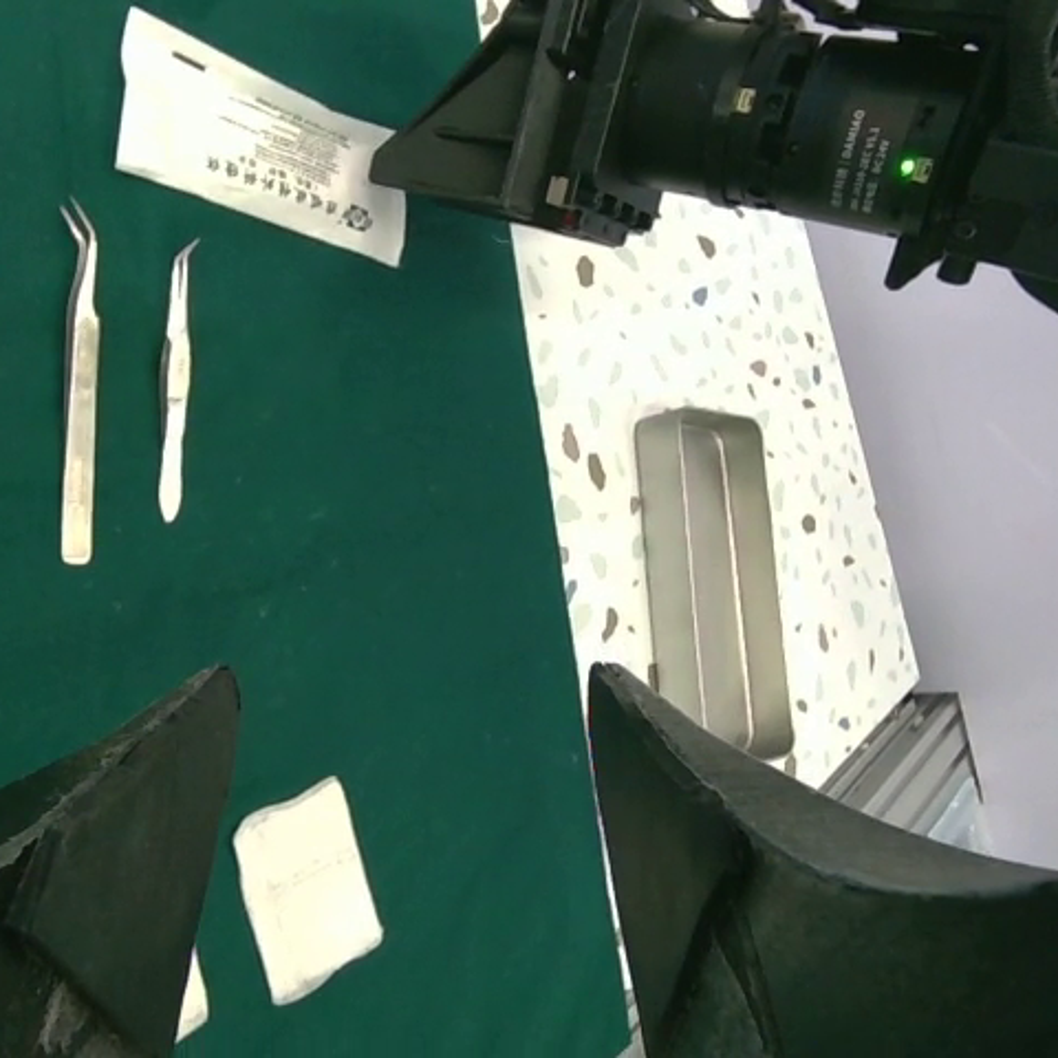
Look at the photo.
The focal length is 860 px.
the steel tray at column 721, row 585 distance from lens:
517mm
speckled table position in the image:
column 713, row 331
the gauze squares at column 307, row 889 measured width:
49mm
